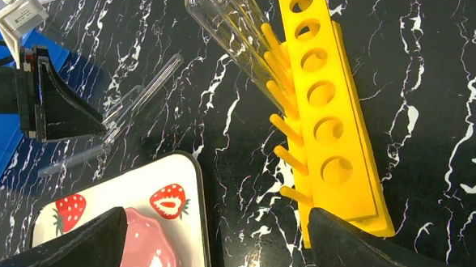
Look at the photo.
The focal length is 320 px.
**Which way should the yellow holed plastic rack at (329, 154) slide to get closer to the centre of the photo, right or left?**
Left.

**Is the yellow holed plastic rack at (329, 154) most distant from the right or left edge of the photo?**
Left.

